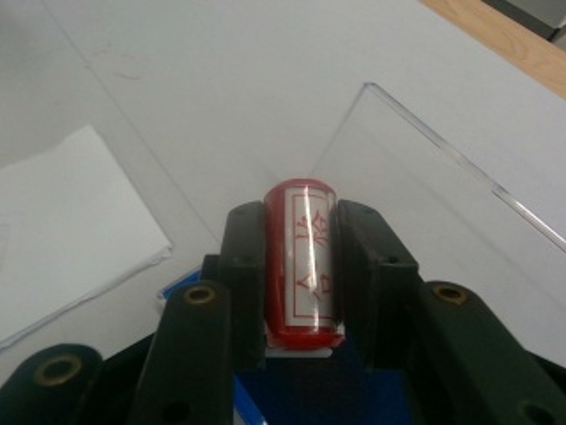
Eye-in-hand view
Of the red stamp @ (301, 266) and point (480, 216), the more remote from the camera is point (480, 216).
Point (292, 162) has a depth from the camera of 25.8 centimetres.
Point (527, 117) lies at roughly 30.4 centimetres from the camera.
Out of point (34, 200) and point (335, 149), the one further from the camera is point (335, 149).
From the lens, point (487, 55) is about 34.1 centimetres away.
